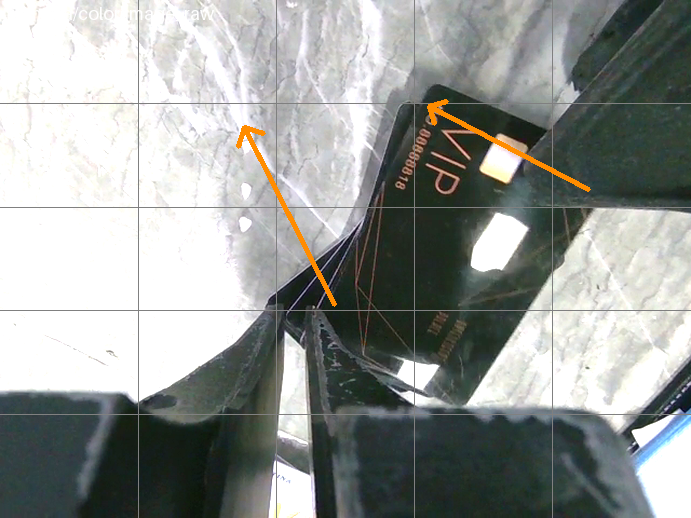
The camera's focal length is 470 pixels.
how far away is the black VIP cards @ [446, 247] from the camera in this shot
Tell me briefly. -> Roughly 14.1 centimeters from the viewpoint.
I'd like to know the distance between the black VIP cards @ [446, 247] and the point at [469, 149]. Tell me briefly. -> Best guess: 2.9 centimeters.
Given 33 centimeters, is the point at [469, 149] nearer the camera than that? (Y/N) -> Y
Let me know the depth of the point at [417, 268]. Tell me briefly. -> 14.4 centimeters or so.
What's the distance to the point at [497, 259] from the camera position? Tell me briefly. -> It's roughly 14.2 centimeters from the lens.
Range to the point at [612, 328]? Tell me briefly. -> Estimated at 17.0 centimeters.
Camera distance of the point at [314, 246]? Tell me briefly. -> Estimated at 15.1 centimeters.
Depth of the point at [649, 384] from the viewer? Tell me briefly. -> Somewhere near 18.1 centimeters.
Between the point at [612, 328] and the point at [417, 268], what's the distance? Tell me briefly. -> Estimated: 8.0 centimeters.
